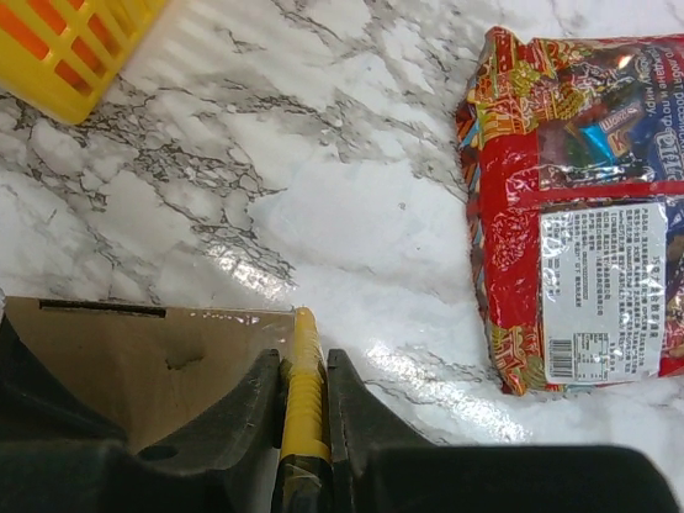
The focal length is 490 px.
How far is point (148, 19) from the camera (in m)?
0.284
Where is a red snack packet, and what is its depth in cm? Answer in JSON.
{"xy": [588, 136], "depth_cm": 26.5}
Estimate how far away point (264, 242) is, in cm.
29.3
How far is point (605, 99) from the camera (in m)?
0.266
